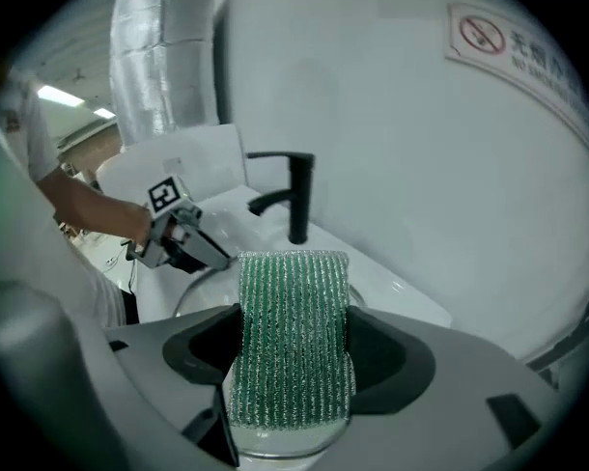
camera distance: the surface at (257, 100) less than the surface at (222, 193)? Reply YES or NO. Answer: YES
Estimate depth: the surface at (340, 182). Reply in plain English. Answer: The depth is 0.285 m.
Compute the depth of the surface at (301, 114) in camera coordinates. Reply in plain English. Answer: About 0.271 m.
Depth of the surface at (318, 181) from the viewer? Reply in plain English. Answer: About 0.326 m from the camera.
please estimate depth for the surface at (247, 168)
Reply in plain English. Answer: 0.526 m.
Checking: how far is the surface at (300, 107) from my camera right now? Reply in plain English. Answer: Somewhere near 0.263 m.
